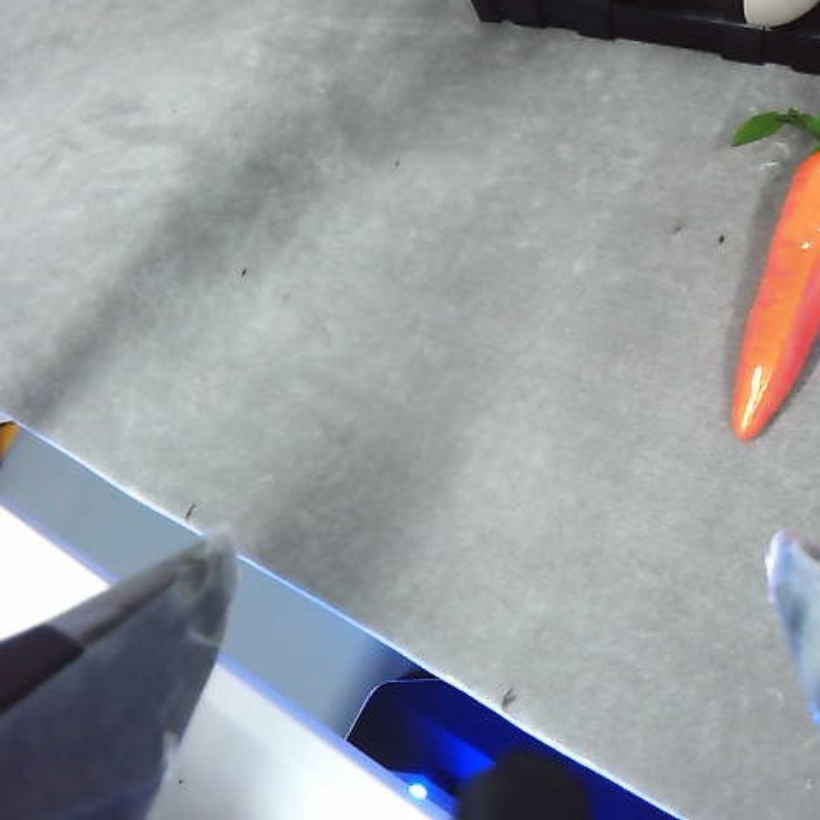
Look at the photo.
[INFO] lateral correction for the carrot near x=803, y=286: 0.131 m to the right
[INFO] the carrot near x=803, y=286 approach depth from fingertips: 0.225 m
